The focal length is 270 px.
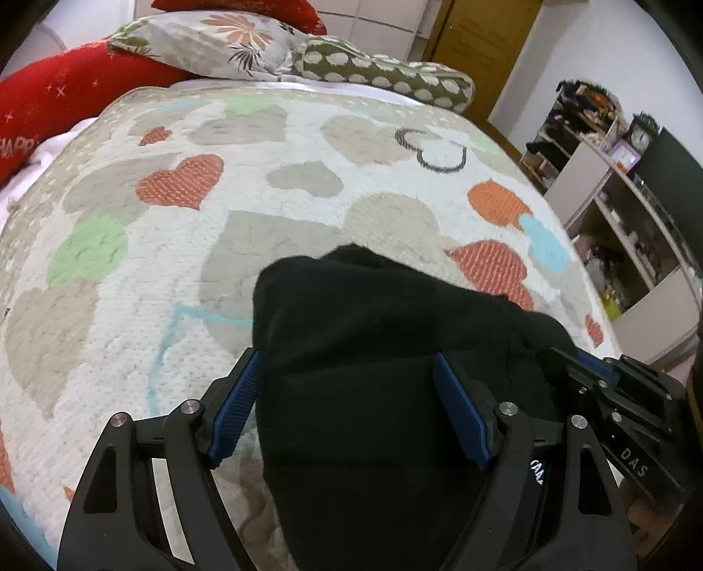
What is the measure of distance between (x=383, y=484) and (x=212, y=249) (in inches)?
6.72

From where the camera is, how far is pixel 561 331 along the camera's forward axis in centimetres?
13.9

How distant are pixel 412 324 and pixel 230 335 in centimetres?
9.8

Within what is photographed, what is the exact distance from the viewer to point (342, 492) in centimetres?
8.1

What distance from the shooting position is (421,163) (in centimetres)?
29.7

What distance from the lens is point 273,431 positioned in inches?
3.74

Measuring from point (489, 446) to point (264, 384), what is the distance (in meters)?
0.09

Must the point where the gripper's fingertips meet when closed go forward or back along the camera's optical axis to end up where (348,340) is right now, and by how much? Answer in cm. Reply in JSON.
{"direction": "back", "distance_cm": 2.2}

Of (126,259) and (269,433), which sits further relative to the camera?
(126,259)

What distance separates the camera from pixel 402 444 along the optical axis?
92 mm

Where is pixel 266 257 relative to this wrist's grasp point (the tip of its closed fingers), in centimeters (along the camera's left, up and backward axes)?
(5.4, 5.5, -4.4)

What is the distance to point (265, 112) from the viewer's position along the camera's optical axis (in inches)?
11.58

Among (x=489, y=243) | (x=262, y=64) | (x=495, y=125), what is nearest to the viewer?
(x=489, y=243)

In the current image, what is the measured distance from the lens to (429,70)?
450 millimetres

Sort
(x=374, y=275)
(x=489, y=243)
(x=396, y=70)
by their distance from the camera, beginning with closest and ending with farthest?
(x=374, y=275)
(x=489, y=243)
(x=396, y=70)

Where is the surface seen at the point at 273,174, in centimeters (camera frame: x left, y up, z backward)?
(6.8, 10.5, -22.8)

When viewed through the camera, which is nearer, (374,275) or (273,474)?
(273,474)

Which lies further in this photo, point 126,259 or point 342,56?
point 342,56

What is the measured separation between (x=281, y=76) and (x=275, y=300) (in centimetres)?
54.4

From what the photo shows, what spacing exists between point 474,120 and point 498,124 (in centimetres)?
27.7

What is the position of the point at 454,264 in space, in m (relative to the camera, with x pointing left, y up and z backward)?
(-0.088, 0.019, -0.210)

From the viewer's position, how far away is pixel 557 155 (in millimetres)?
1361

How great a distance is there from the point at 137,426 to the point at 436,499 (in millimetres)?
115

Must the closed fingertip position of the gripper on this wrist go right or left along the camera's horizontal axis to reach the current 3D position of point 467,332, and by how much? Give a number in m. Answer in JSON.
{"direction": "right", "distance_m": 0.059}

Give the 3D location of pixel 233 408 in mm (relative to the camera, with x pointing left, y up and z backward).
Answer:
(38, -41, -79)

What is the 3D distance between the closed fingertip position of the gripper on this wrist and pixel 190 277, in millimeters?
112

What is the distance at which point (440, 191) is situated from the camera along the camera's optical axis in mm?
268
